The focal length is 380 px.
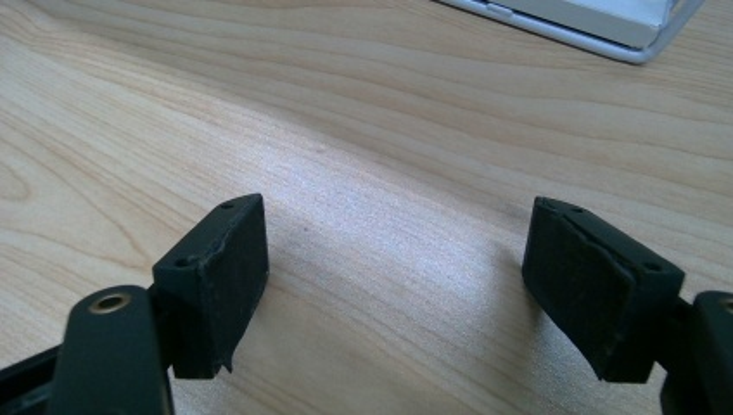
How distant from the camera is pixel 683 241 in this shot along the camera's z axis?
0.358 feet

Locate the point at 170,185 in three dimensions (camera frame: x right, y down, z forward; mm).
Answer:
(-61, -7, 117)

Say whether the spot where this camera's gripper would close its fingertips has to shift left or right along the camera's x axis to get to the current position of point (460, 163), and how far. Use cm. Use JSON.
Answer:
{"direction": "right", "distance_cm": 2.2}

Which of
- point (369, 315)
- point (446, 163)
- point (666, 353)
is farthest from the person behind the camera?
point (446, 163)

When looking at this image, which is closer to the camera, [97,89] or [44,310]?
[44,310]

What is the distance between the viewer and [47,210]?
112mm

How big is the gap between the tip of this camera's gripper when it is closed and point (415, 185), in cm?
1.6

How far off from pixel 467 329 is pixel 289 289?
0.157ft

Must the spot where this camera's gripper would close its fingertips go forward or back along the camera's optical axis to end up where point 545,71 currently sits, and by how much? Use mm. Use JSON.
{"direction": "forward", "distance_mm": 29}

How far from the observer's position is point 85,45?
146mm

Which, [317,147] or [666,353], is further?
[317,147]

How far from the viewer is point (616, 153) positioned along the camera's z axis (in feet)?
0.406

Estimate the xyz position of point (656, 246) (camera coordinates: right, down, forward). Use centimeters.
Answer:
(8.4, 1.1, 10.8)

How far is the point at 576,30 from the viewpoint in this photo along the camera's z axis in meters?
0.144

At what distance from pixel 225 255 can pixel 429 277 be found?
0.056 metres

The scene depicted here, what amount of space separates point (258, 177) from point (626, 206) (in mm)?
114

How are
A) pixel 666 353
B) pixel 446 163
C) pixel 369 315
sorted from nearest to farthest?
1. pixel 666 353
2. pixel 369 315
3. pixel 446 163

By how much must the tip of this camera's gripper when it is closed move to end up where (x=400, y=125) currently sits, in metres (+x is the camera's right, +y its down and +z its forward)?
(0.003, -0.034, 0.016)

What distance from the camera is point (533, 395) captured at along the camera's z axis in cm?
9.0

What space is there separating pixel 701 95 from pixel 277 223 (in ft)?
0.516

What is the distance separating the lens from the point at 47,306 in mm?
99

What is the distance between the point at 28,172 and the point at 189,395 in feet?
0.299

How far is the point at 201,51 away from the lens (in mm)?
145

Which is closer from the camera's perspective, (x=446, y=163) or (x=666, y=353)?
(x=666, y=353)

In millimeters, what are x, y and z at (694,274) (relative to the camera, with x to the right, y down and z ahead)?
(92, 19, 104)

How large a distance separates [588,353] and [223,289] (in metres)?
0.068

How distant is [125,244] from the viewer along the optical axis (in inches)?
4.23
